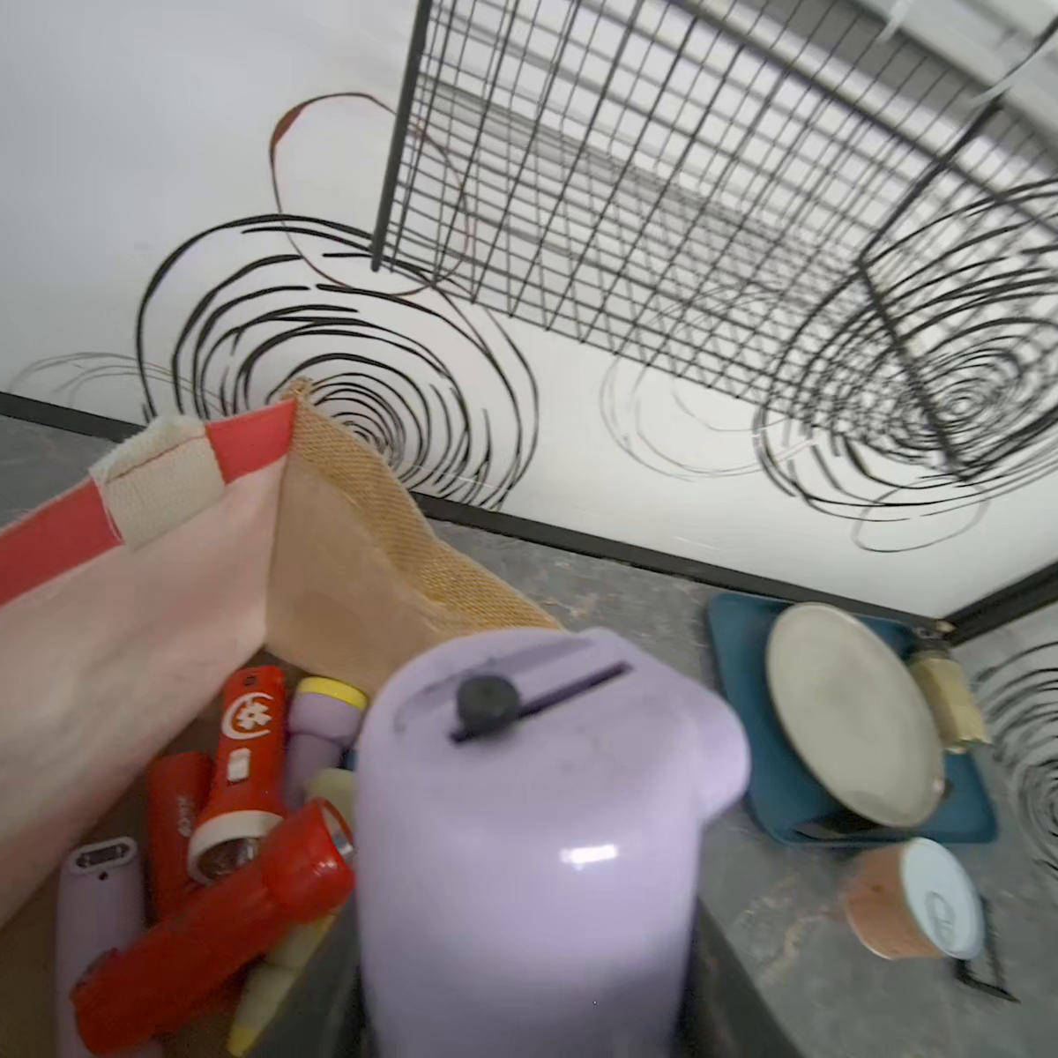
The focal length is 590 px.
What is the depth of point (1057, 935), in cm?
55.8
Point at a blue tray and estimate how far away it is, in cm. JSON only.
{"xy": [790, 799], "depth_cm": 51.3}
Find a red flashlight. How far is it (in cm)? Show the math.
Position in the image: (150, 982)
Edge pixels: (189, 898), (240, 966)
Span in pixels = √((240 - 189)² + (966 - 898)²) = 85 px
Physical span ≈ 3.7 cm
Depth = focal length · physical span / span in pixels = 590 · 3.7 / 85 = 25.7 cm
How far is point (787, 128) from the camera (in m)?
0.323
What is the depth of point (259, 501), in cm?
25.9
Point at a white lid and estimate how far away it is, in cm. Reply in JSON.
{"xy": [943, 901], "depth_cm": 45.3}
